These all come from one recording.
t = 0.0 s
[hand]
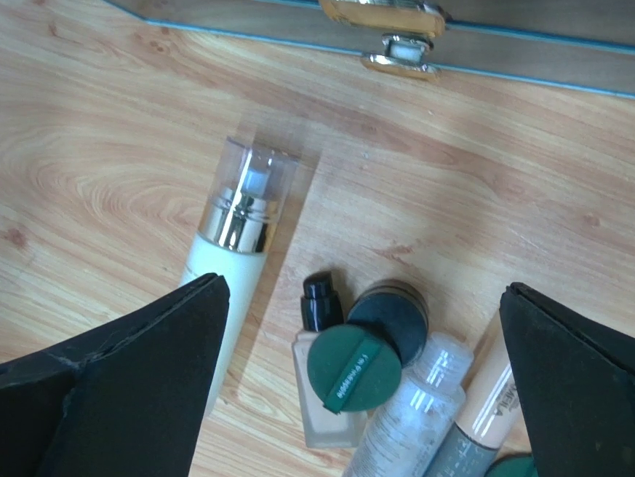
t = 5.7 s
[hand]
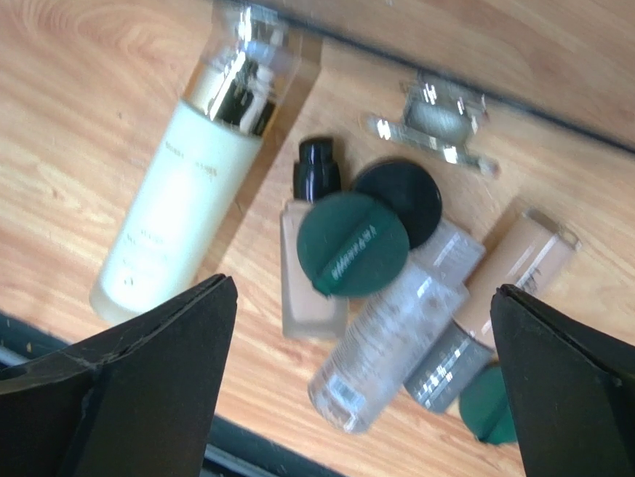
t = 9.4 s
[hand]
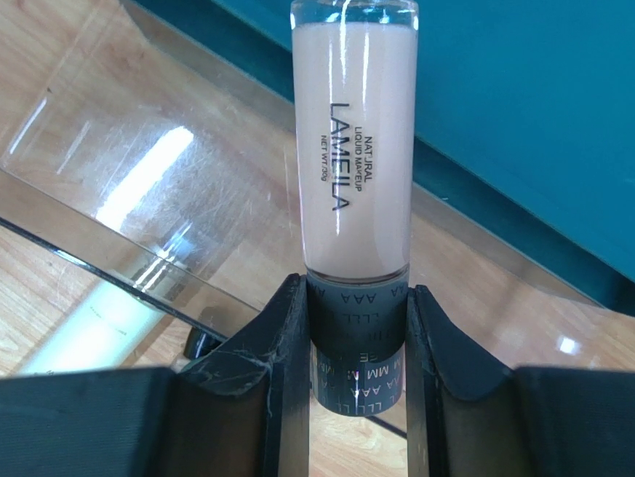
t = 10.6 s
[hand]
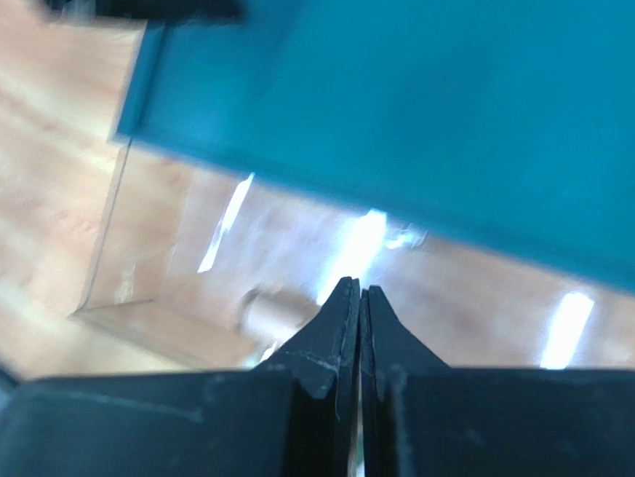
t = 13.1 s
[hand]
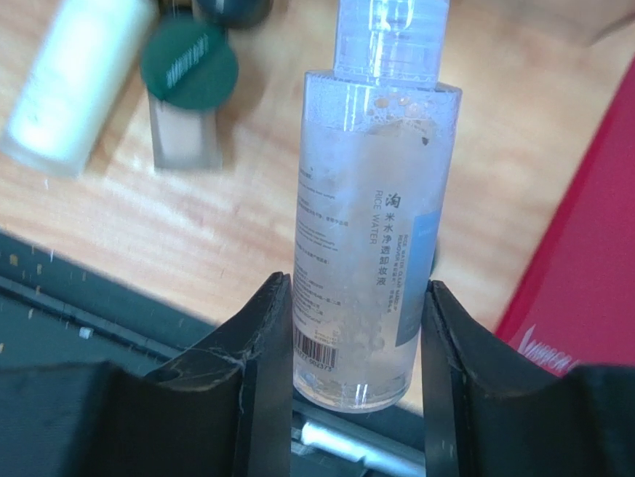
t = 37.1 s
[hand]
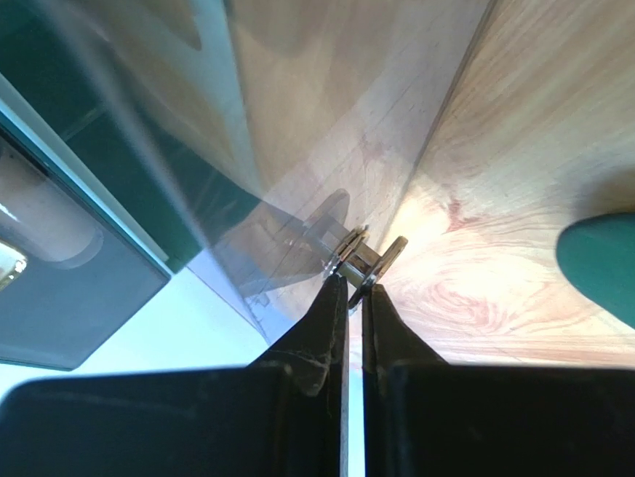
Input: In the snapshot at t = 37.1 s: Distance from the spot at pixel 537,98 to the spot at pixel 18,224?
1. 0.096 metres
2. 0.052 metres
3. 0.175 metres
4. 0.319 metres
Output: 3
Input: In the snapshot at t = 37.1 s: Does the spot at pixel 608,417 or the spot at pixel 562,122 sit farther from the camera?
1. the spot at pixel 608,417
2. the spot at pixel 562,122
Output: 2
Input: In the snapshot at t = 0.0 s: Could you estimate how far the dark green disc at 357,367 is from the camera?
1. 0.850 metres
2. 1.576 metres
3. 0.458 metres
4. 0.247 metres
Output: 4
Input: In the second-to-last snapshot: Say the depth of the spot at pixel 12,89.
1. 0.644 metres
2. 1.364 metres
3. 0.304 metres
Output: 3
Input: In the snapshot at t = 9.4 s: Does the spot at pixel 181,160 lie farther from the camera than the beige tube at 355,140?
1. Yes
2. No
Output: 1
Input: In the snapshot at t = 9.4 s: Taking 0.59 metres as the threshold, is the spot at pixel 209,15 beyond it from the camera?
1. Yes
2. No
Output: 2
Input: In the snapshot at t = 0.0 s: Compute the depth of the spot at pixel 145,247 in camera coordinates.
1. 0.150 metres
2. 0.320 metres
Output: 2
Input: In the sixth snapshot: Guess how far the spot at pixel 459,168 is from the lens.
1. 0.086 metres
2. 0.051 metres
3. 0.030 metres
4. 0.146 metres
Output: 4
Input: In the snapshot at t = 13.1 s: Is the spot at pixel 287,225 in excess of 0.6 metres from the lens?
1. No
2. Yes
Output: 1
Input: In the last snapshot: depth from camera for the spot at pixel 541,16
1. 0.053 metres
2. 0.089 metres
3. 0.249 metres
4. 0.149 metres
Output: 2
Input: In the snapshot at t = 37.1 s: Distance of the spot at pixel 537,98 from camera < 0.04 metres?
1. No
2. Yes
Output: 1
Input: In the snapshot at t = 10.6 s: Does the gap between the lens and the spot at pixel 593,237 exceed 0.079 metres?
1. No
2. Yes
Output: 2
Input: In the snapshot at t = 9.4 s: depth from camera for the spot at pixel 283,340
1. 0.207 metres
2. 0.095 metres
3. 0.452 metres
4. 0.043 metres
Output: 2
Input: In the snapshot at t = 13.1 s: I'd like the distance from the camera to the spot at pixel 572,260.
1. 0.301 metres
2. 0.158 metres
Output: 1
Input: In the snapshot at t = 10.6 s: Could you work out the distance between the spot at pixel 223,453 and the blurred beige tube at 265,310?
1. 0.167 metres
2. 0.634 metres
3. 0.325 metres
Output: 3
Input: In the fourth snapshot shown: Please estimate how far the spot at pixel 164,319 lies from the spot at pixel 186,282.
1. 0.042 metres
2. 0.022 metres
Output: 1
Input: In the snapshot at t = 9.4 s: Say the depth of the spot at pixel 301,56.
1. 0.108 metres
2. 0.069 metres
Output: 1
